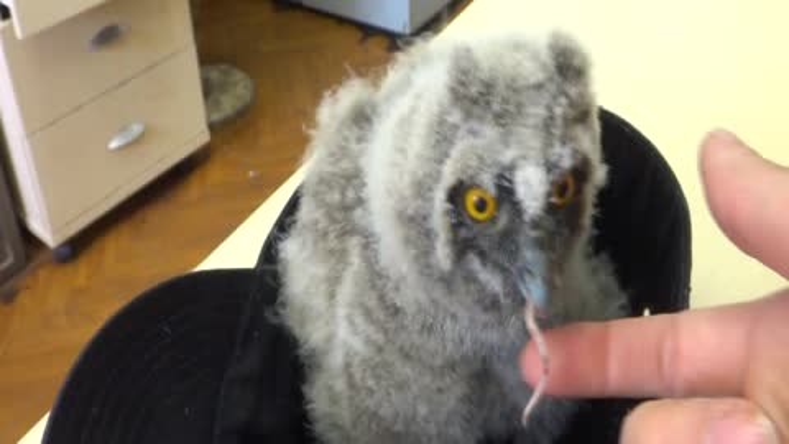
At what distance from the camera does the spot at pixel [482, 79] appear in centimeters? Depth: 102 centimeters.
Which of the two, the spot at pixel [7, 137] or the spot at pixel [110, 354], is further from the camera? My answer is the spot at pixel [7, 137].
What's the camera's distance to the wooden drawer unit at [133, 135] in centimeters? The wooden drawer unit at [133, 135] sits about 285 centimeters away.
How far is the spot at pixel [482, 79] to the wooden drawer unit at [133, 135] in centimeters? Around 192 centimeters, point to point.
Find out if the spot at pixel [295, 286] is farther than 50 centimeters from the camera yes
